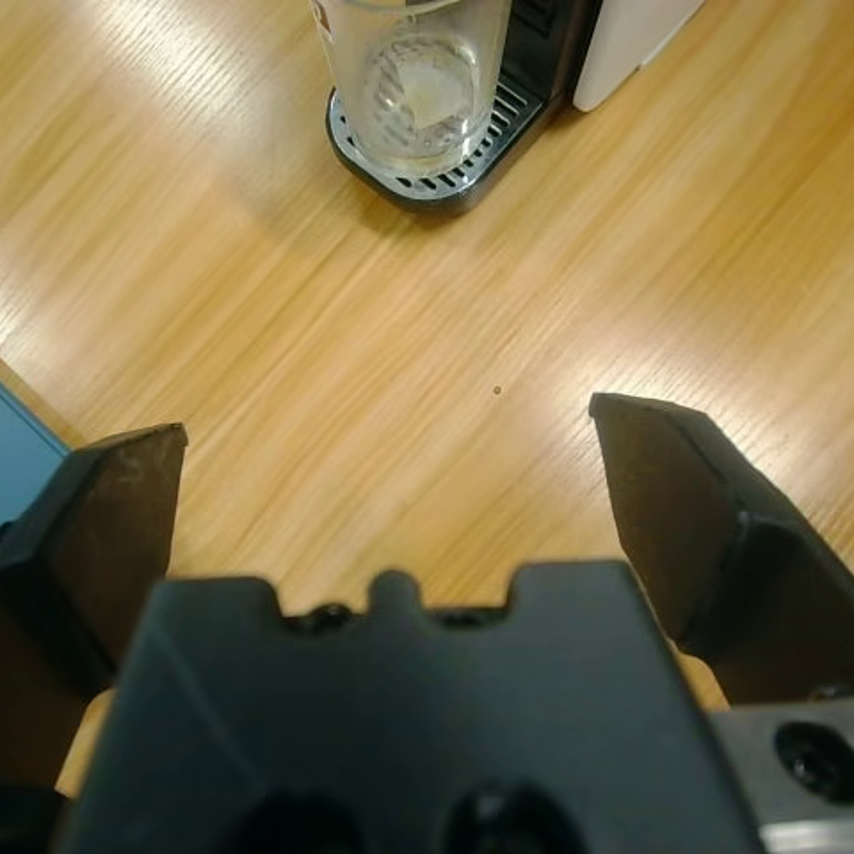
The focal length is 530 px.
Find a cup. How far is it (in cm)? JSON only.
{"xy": [417, 63], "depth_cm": 17.3}
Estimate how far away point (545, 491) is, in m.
0.242
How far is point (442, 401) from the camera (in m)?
0.251
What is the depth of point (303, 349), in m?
0.259
